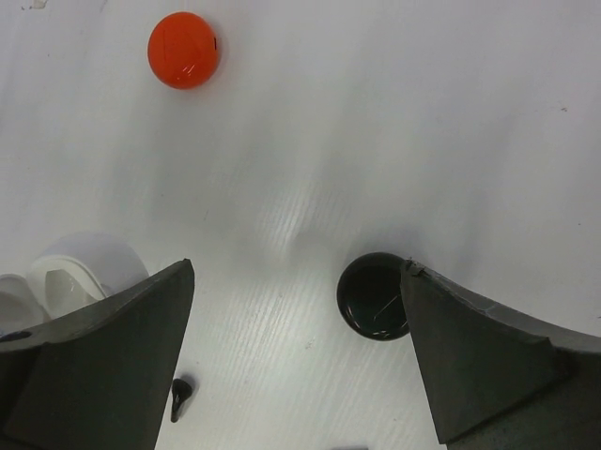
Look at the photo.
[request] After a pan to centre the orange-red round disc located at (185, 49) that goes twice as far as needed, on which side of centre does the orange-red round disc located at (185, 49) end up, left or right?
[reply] right
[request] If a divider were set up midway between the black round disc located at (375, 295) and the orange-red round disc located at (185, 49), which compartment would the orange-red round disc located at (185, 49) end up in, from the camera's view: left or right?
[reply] left
